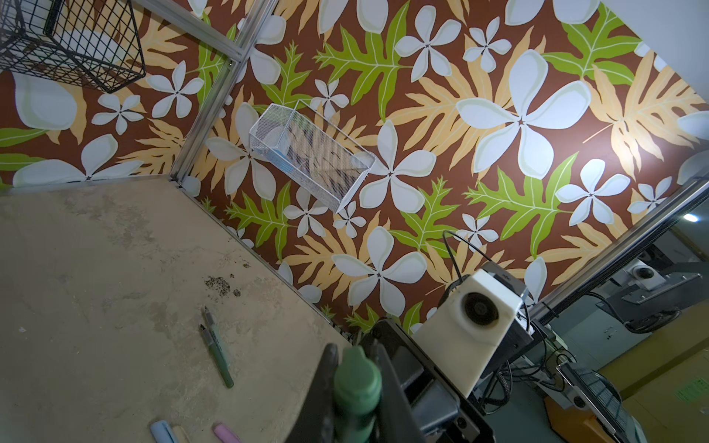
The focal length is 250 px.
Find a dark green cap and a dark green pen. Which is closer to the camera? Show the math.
Dark green cap: pixel (358, 375), depth ≈ 7.2 cm
Dark green pen: pixel (218, 356), depth ≈ 45.0 cm
Comparison: 7.2 < 45.0
Closer: dark green cap
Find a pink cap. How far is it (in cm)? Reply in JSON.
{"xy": [220, 429], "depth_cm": 38.0}
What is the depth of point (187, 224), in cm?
63.8
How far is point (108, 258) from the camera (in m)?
0.452
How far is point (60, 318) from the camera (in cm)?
35.5
